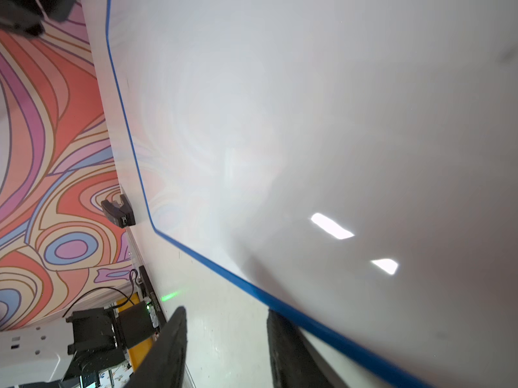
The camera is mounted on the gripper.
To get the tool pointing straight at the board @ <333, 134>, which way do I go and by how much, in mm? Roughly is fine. 25 millimetres to the right; 76 millimetres up
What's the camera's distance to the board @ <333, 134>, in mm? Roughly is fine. ~54 millimetres
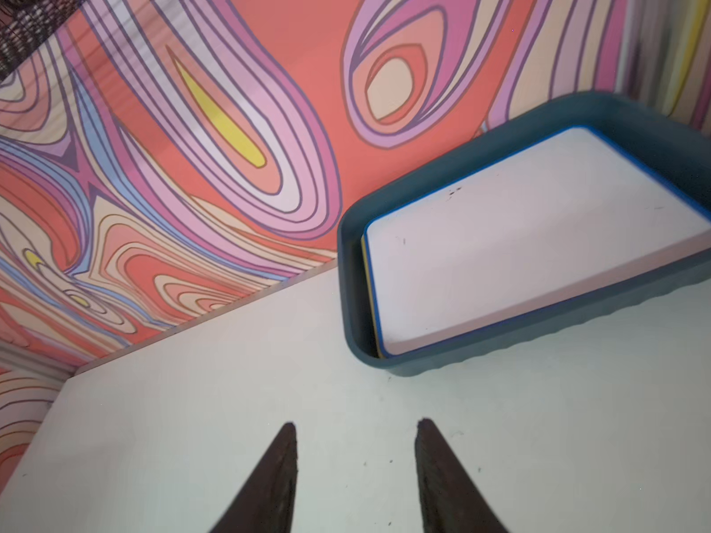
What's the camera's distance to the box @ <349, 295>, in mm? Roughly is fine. ~347 millimetres
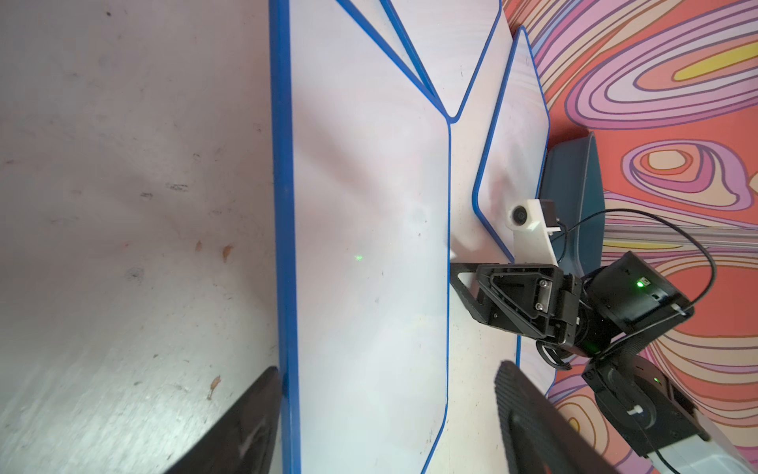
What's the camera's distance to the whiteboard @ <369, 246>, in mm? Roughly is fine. ~202 millimetres
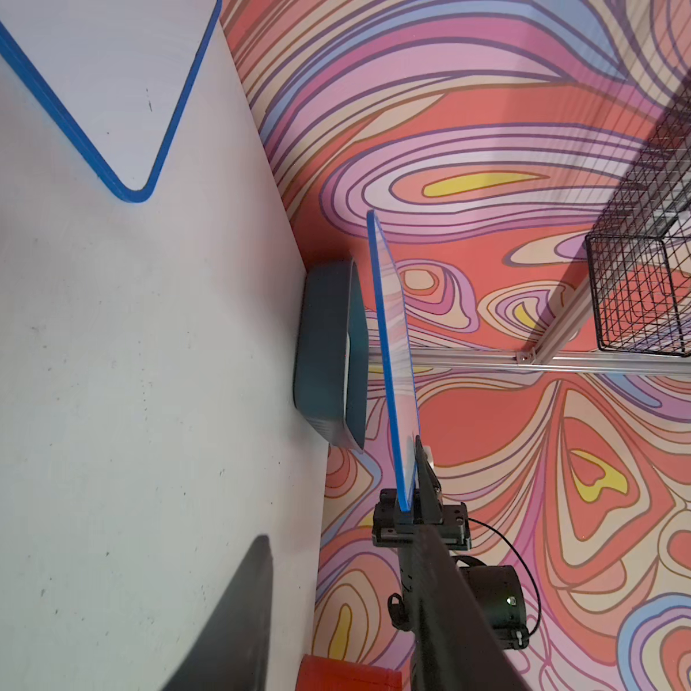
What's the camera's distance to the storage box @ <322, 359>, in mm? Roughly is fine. ~514 millimetres
